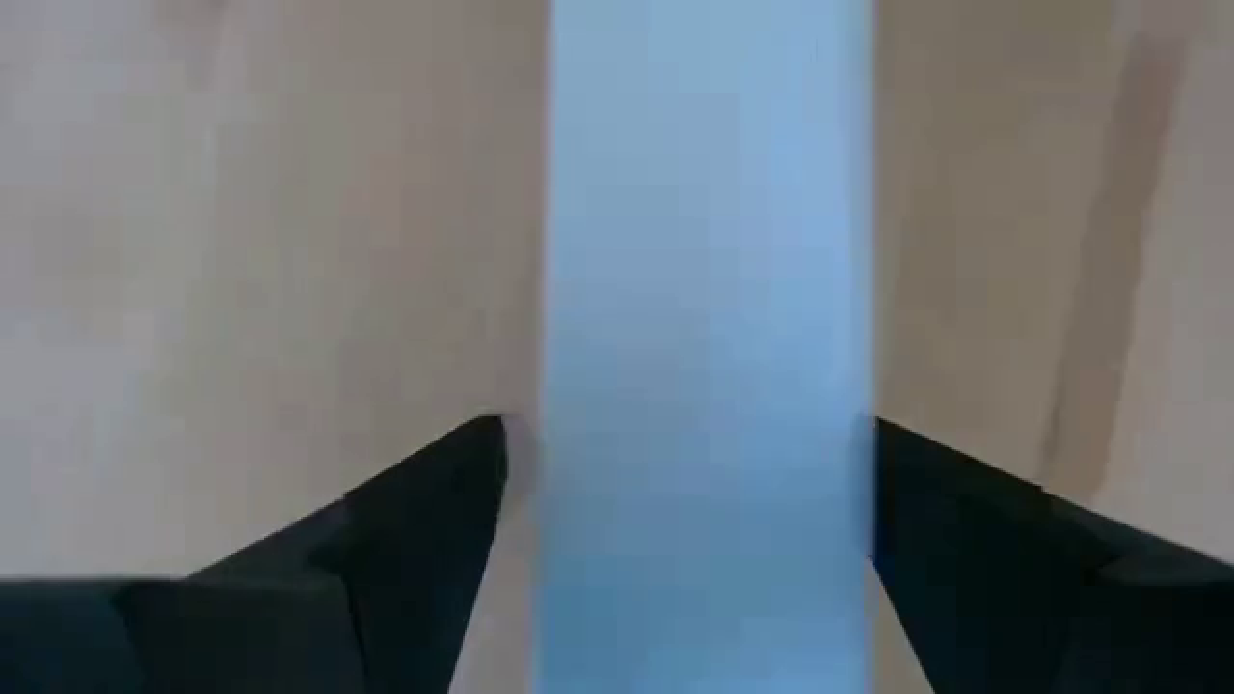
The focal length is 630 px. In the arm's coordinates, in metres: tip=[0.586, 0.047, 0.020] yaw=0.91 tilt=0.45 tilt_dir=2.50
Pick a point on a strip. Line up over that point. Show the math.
Strip: at (704, 307)
Where the gripper would land: (672, 455)
Offset right in the image ≈ 0.004 m
Offset up in the image ≈ 0.024 m
Image right, in the arm's axes = (cos(yaw), sin(yaw)) = (cos(0.91), sin(0.91)) = (0.614, 0.790)
Image up, in the arm's axes = (-sin(yaw), cos(yaw)) = (-0.790, 0.614)
Move = offset right × image right + offset up × image up = 0.004 × (0.614, 0.790) + 0.024 × (-0.790, 0.614) = (-0.017, 0.018) m
Goal = tip + move = (0.586, 0.047) + (-0.017, 0.018) = (0.569, 0.065) m
Distance to move = √((-0.017)² + 0.018²) = 0.025 m
Already lined up (within 0.02 m)? 0.025 ≥ 0.02, so no
